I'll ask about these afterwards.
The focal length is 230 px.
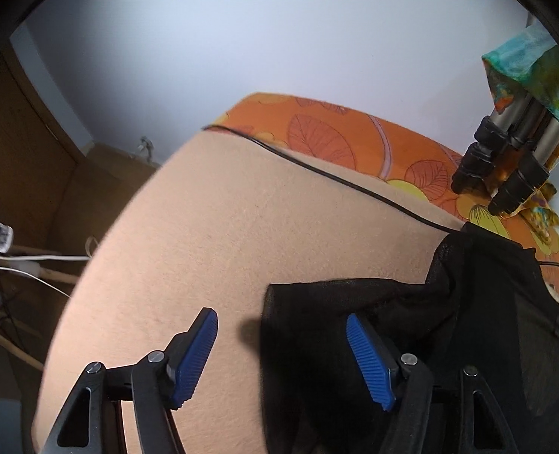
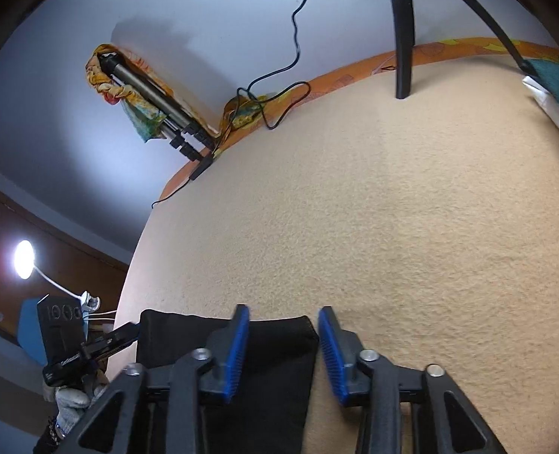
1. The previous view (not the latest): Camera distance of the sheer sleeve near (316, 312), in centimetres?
Its depth is about 12.5 centimeters.
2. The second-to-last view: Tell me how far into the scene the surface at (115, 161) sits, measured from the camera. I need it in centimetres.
Looks like 80.0 centimeters.
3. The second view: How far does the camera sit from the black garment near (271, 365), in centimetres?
12.2 centimeters from the camera.
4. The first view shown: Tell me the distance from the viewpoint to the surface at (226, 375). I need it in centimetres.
Estimated at 11.5 centimeters.
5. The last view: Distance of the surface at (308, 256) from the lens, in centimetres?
About 15.6 centimeters.
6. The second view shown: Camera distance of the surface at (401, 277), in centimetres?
It's roughly 11.2 centimeters from the lens.
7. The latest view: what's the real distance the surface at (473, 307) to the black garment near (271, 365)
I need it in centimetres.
About 12.0 centimeters, straight-line.
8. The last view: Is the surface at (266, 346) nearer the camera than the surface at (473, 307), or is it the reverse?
Should be the surface at (473, 307).
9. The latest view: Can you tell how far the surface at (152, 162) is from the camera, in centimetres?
Its depth is about 61.1 centimeters.
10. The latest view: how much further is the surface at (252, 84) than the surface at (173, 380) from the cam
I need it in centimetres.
Estimated 30.7 centimeters.
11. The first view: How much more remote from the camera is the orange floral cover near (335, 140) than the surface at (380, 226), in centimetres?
6.2 centimeters farther.
